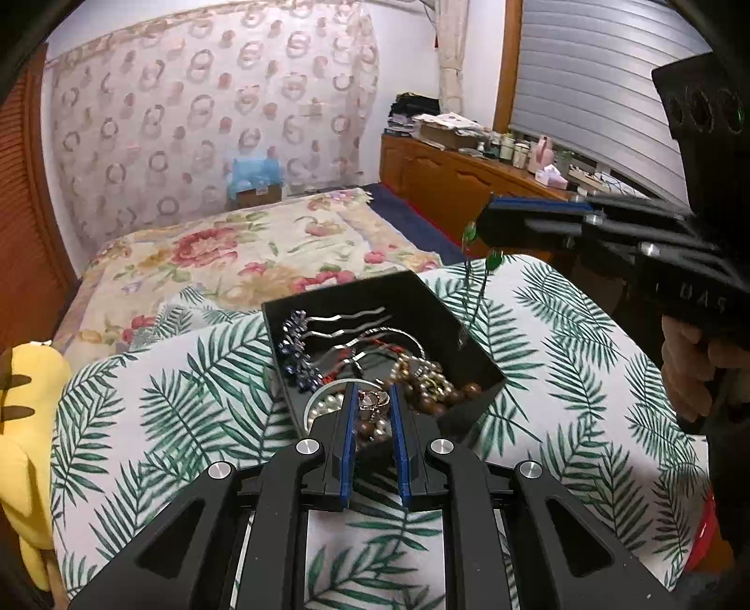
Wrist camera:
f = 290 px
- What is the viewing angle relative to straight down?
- 50 deg
